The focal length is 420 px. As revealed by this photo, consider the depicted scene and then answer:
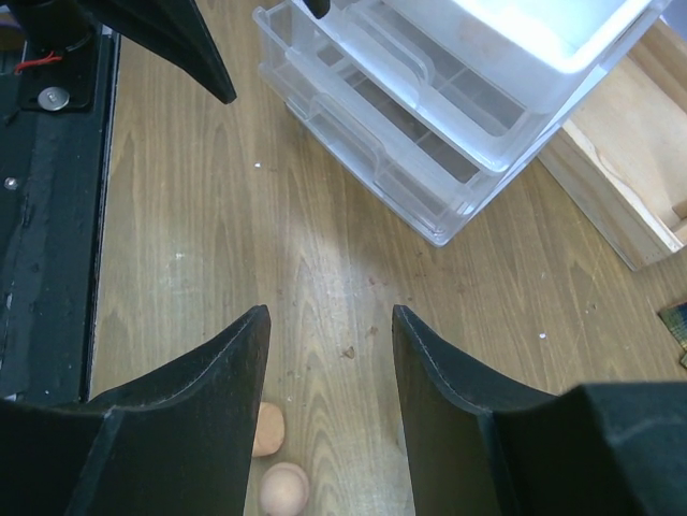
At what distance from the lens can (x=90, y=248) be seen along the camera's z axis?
15.17 inches

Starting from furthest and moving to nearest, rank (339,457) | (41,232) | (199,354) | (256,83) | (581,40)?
1. (256,83)
2. (41,232)
3. (339,457)
4. (581,40)
5. (199,354)

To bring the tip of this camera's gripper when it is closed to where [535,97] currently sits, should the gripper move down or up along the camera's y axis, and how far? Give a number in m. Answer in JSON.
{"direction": "up", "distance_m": 0.111}

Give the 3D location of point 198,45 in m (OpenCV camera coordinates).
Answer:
(-0.068, -0.098, 0.191)

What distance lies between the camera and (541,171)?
0.474m

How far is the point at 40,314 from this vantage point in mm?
359

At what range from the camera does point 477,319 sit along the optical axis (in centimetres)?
40.2

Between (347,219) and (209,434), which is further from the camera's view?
(347,219)

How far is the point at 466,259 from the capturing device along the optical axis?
42.3 centimetres

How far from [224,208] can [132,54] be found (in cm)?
22.6

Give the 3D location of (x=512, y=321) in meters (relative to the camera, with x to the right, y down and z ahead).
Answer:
(0.160, 0.059, 0.405)

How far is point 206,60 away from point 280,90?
224 mm

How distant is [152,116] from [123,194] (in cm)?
9.5

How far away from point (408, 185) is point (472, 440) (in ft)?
1.147

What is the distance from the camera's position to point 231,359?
0.101 meters

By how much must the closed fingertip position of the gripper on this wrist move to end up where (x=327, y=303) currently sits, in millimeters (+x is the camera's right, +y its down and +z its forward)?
(-11, 20, 242)

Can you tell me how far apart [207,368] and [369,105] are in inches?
13.47

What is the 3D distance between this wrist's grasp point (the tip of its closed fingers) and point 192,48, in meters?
0.142

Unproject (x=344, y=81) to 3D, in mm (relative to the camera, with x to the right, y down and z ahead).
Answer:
(-2, -165, 387)

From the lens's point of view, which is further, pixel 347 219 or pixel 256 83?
pixel 256 83

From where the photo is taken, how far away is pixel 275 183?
43.1 centimetres

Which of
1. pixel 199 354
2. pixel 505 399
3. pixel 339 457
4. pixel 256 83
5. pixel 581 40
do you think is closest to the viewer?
pixel 505 399

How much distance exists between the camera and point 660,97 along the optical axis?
0.533 meters

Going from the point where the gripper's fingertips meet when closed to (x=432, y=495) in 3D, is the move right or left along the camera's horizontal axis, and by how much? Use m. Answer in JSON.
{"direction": "right", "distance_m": 0.024}

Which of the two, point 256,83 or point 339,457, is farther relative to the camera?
point 256,83

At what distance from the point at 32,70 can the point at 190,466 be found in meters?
0.533

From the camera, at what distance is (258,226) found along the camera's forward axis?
41.2 centimetres
